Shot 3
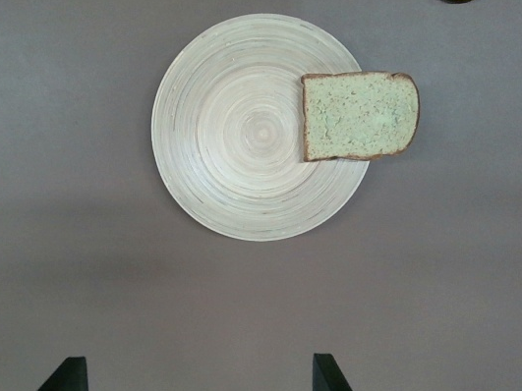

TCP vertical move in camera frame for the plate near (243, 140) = up
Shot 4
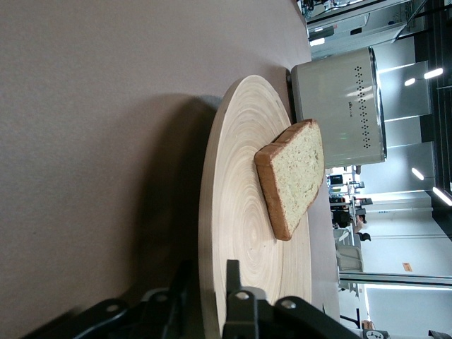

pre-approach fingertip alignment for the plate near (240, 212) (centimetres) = right 2.1 and up 2.1
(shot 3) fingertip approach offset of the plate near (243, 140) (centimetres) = 39.9
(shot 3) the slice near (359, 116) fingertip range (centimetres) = 42.0
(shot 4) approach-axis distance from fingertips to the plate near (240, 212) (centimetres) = 7.5
